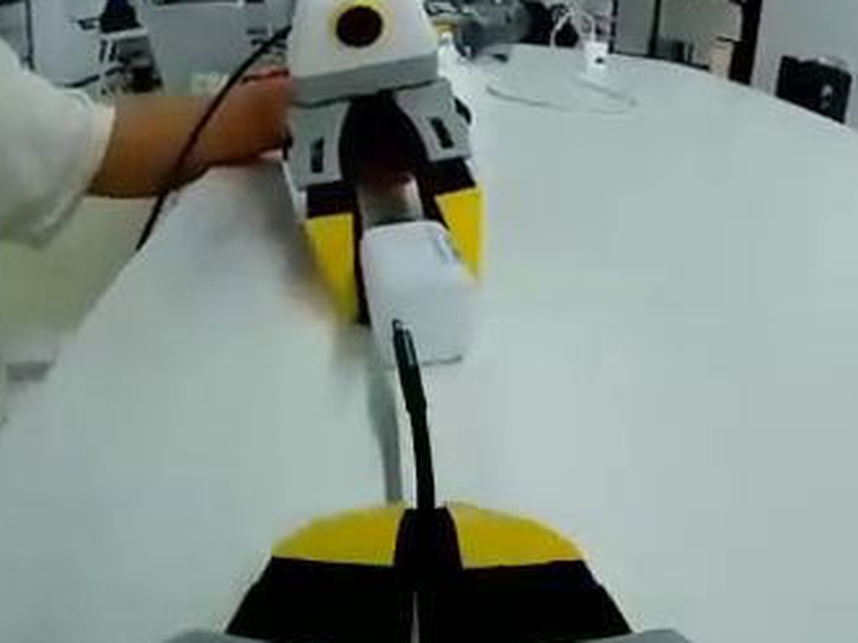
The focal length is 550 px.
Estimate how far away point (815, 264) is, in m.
0.29
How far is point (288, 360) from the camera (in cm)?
19.5
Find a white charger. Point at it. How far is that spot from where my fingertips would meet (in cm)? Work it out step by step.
Where the fingertips would meet: pixel (469, 492), depth ~ 12.8 cm
White charger: pixel (414, 275), depth ~ 18.6 cm
Ahead = object depth - fingertip depth = 18.6 - 12.8 = 5.8 cm
Right of the fingertips ~ -1.5 cm
Down from the fingertips ~ -5.4 cm
Total distance = sqrt(ahead**2 + right**2 + down**2) = sqrt(5.8**2 + (-1.5)**2 + (-5.4)**2) = 8.1 cm
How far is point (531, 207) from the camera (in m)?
0.34
